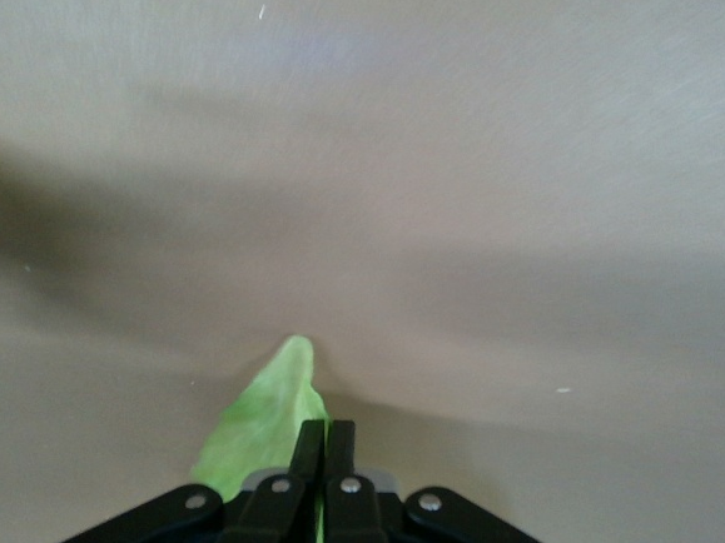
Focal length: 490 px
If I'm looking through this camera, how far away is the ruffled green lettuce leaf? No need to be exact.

Approximately 177mm.

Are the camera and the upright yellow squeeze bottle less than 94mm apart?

No upright yellow squeeze bottle in view.

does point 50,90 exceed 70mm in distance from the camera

Yes.

